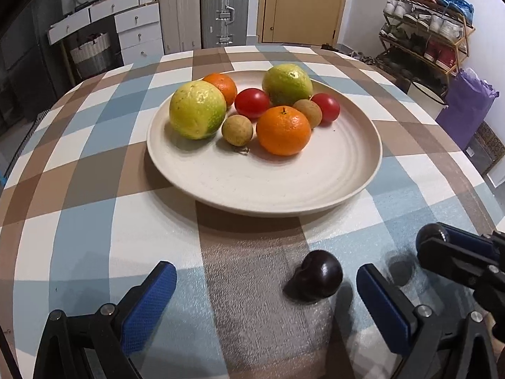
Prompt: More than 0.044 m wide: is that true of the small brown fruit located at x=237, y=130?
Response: No.

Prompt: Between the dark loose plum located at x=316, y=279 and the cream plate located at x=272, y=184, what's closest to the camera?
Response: The dark loose plum.

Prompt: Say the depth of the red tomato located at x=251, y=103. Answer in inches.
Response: 7.1 in.

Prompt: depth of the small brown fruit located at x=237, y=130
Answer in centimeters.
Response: 15.5 cm.

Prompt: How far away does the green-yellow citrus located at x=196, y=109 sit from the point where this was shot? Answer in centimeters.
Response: 14.2 cm.

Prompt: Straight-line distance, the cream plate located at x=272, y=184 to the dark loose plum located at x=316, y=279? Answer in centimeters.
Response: 7.6 cm.

